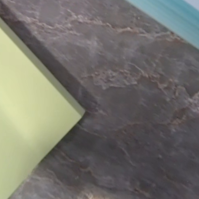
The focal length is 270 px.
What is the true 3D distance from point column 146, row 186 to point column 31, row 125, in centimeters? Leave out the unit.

6.0

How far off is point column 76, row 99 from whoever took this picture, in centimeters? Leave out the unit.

13.1

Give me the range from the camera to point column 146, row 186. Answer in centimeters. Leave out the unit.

13.5

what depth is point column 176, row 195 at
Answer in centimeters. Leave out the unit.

13.6

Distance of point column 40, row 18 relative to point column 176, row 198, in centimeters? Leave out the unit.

10.2

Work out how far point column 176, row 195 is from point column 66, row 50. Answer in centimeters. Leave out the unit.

8.3

